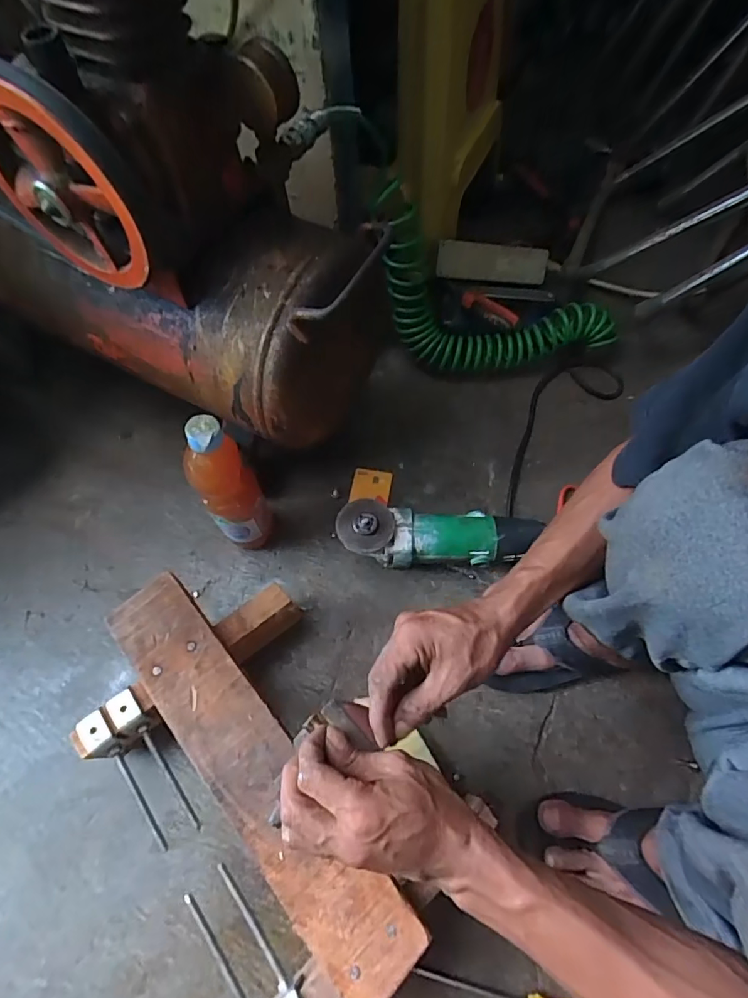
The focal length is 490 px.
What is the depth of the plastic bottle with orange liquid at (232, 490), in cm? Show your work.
Endpoints: (188, 419), (262, 548)
Real size ≈ 17.2 cm
Size in the image = √((262 - 188)² + (548 - 419)²) = 149 px
Distance = focal length · real size / size in the image = 490 · 17.2 / 149 = 56.6 cm
